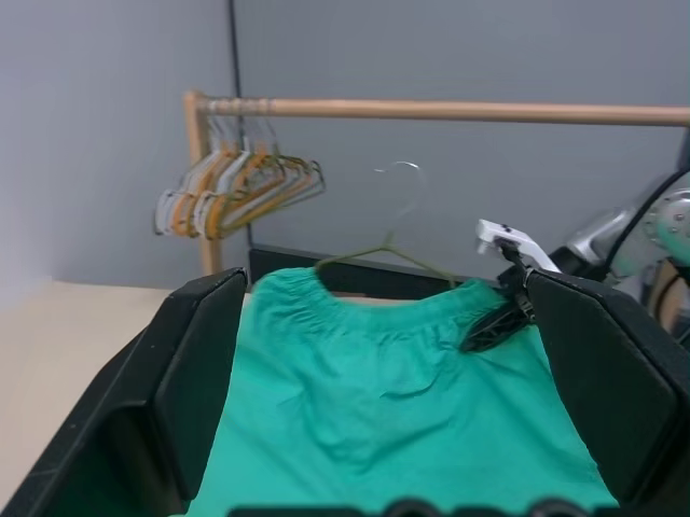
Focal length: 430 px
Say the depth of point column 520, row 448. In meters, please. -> 0.359 meters.
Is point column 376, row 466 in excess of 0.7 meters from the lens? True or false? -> False.
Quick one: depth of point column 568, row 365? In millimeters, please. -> 87 millimeters.
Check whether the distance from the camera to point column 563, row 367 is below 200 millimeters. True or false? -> True.
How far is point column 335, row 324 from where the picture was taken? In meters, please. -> 0.416 meters.
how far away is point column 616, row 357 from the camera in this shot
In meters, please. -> 0.072 meters.
